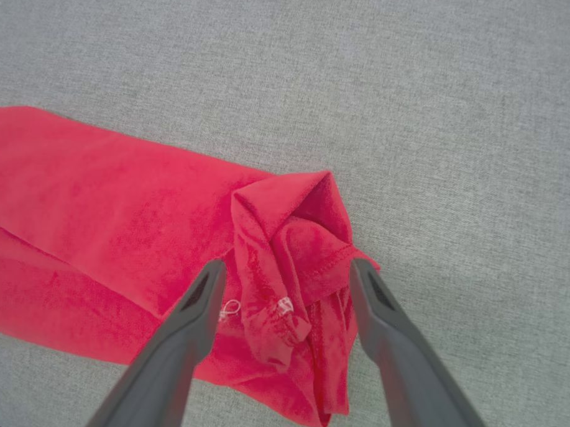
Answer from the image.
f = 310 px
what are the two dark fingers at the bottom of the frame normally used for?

gripping and picking things up

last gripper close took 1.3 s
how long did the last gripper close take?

The last gripper close took 1.3 s.

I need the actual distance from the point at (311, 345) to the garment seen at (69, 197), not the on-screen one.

around 0.172 m

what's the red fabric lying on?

The red fabric is lying on a grey textured surface.

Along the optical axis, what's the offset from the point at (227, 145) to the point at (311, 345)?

around -0.039 m

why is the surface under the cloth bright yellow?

It isn't yellow, the surface is grey.

